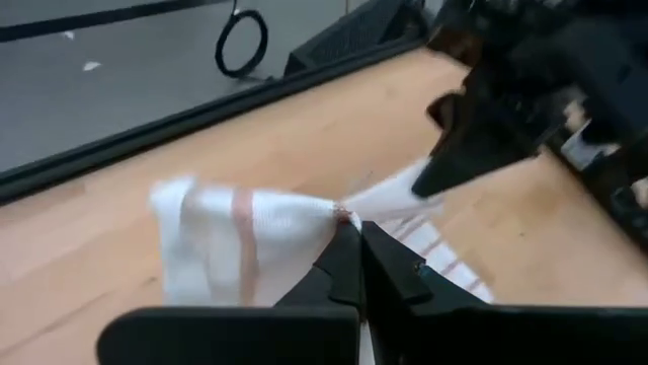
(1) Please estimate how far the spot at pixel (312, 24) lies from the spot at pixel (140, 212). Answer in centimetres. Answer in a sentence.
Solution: The spot at pixel (312, 24) and the spot at pixel (140, 212) sit about 174.1cm from each other.
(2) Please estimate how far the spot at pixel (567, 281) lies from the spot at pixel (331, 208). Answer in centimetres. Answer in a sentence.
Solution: The spot at pixel (567, 281) and the spot at pixel (331, 208) sit about 48.6cm from each other.
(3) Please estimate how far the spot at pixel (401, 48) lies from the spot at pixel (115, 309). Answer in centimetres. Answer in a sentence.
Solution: The spot at pixel (401, 48) and the spot at pixel (115, 309) sit about 52.7cm from each other.
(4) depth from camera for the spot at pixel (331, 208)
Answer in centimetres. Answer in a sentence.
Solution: The spot at pixel (331, 208) has a depth from the camera of 13.0cm.
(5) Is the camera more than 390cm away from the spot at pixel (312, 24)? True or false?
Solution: False
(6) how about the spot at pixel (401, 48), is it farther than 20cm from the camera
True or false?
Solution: True
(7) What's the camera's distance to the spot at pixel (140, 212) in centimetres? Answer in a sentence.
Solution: The spot at pixel (140, 212) appears at a camera distance of 32.0cm.
